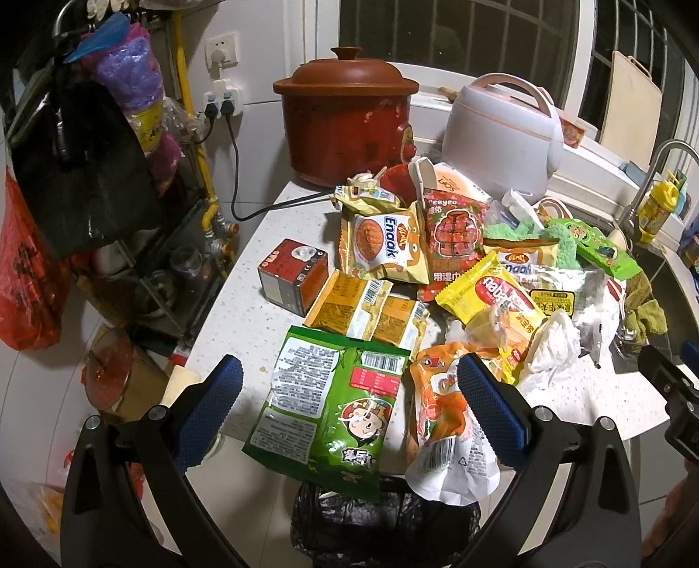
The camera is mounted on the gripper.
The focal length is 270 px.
Question: Is the camera more than 0.2 m away from the spot at [226, 379]?
Answer: no

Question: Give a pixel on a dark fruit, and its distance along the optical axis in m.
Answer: no dark fruit in this image

Question: Can you see the big red pot?
Answer: yes

Question: How far is the spot at [168, 171] from where the picture was taken (m)? No need to be exact. Leave out the unit.
Answer: 0.43

